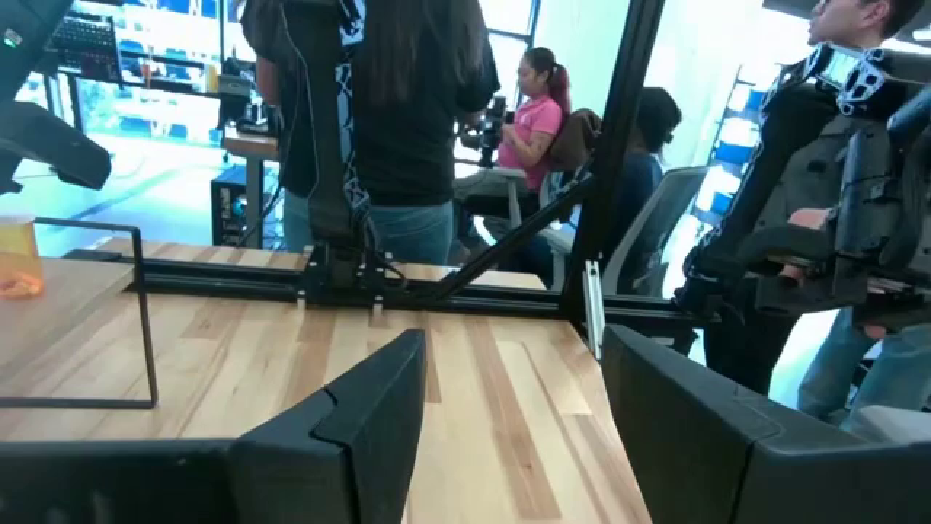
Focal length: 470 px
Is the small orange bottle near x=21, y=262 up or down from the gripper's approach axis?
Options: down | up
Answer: down
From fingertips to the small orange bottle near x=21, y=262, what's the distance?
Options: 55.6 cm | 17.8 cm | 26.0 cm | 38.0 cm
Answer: 38.0 cm
